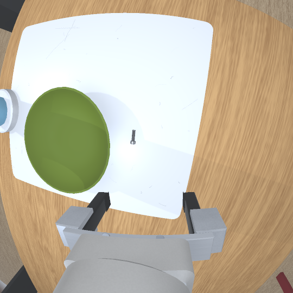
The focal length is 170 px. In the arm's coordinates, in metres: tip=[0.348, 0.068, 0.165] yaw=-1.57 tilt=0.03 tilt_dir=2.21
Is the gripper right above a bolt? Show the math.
Bolt: pixel (132, 138)
Spot straight below the gripper: (152, 169)
Offset right in the image ~ -0.026 m
Offset up in the image ~ 0.049 m
Image right, in the arm's axes = (cos(yaw), sin(yaw)) = (cos(-1.57), sin(-1.57)) = (0.001, -1.000)
Image up, in the arm's axes = (-sin(yaw), cos(yaw)) = (1.000, 0.001)
Move = offset right * image right + offset up * image up = -0.026 * (0.001, -1.000) + 0.049 * (1.000, 0.001) = (0.049, 0.026) m
New position = tip + move = (0.348, 0.068) + (0.049, 0.026) = (0.397, 0.094) m
Length of the move = sqrt(0.049**2 + 0.026**2) = 0.055 m
Lined up (within 0.02 m)? 0.055 >= 0.02, so no
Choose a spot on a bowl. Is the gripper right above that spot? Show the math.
Bowl: pixel (67, 140)
Spot straight below the gripper: (152, 169)
Offset right in the image ~ -0.139 m
Offset up in the image ~ 0.048 m
Image right, in the arm's axes = (cos(yaw), sin(yaw)) = (cos(-1.57), sin(-1.57)) = (0.001, -1.000)
Image up, in the arm's axes = (-sin(yaw), cos(yaw)) = (1.000, 0.001)
Move = offset right * image right + offset up * image up = -0.139 * (0.001, -1.000) + 0.048 * (1.000, 0.001) = (0.048, 0.139) m
New position = tip + move = (0.348, 0.068) + (0.048, 0.139) = (0.396, 0.207) m
Length of the move = sqrt(0.048**2 + 0.139**2) = 0.147 m
Lined up (within 0.02 m)? 0.147 >= 0.02, so no
